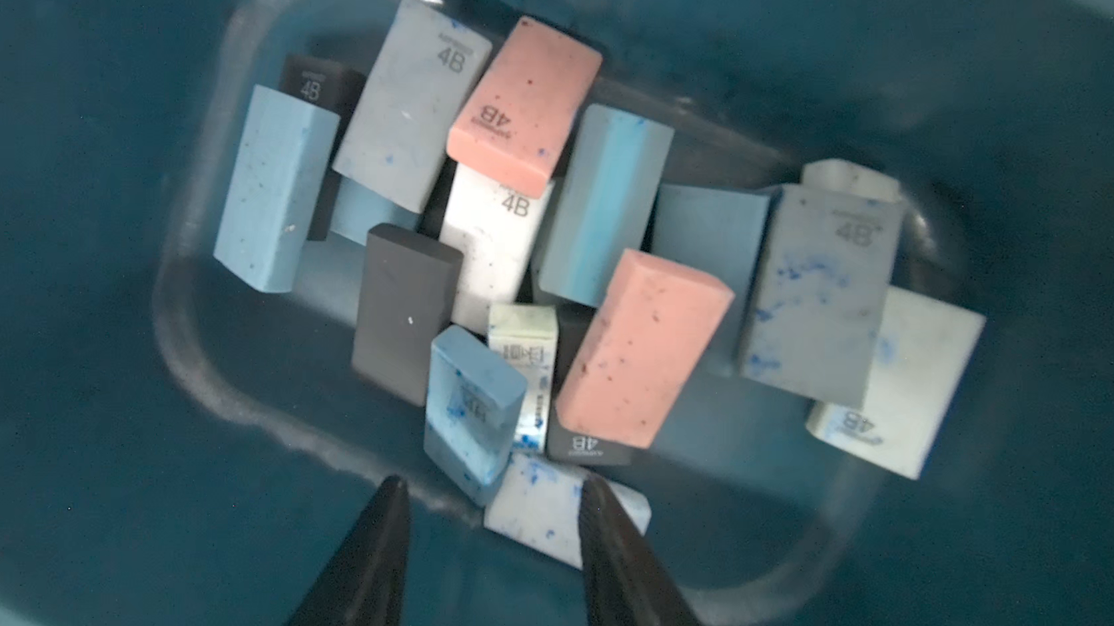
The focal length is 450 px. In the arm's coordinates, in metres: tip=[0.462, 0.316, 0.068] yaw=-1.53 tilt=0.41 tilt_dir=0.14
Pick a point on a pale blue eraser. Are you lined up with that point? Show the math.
Pale blue eraser: at (472, 407)
Spot straight below the gripper: (503, 459)
Offset right in the image ≈ -0.008 m
Offset up in the image ≈ 0.013 m
Image right, in the arm's axes = (cos(yaw), sin(yaw)) = (cos(-1.53), sin(-1.53)) = (0.041, -0.999)
Image up, in the arm's axes = (-sin(yaw), cos(yaw)) = (0.999, 0.041)
Move = offset right · image right + offset up · image up = -0.008 · (0.041, -0.999) + 0.013 · (0.999, 0.041) = (0.013, 0.009) m
Target = tip + move = (0.462, 0.316) + (0.013, 0.009) = (0.475, 0.325) m
Distance to move = √(0.013² + 0.009²) = 0.016 m
Lined up (within 0.02 m)? 0.016 < 0.02, so yes
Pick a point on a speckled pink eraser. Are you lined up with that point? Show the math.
Speckled pink eraser: at (646, 345)
Spot straight below the gripper: (503, 459)
Offset right in the image ≈ 0.032 m
Offset up in the image ≈ 0.030 m
Image right, in the arm's axes = (cos(yaw), sin(yaw)) = (cos(-1.53), sin(-1.53)) = (0.041, -0.999)
Image up, in the arm's axes = (-sin(yaw), cos(yaw)) = (0.999, 0.041)
Move = offset right · image right + offset up · image up = 0.032 · (0.041, -0.999) + 0.030 · (0.999, 0.041) = (0.031, -0.031) m
Target = tip + move = (0.462, 0.316) + (0.031, -0.031) = (0.493, 0.285) m
Distance to move = √(0.031² + (-0.031)²) = 0.044 m
Lined up (within 0.02 m)? 0.044 ≥ 0.02, so no
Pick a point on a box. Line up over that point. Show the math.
Box: at (58, 193)
Spot straight below the gripper: (503, 459)
Offset right in the image ≈ -0.105 m
Offset up in the image ≈ 0.061 m
Image right, in the arm's axes = (cos(yaw), sin(yaw)) = (cos(-1.53), sin(-1.53)) = (0.041, -0.999)
Image up, in the arm's axes = (-sin(yaw), cos(yaw)) = (0.999, 0.041)
Move = offset right · image right + offset up · image up = -0.105 · (0.041, -0.999) + 0.061 · (0.999, 0.041) = (0.057, 0.107) m
Target = tip + move = (0.462, 0.316) + (0.057, 0.107) = (0.519, 0.423) m
Distance to move = √(0.057² + 0.107²) = 0.121 m
Already lined up (within 0.02 m)? 0.121 ≥ 0.02, so no
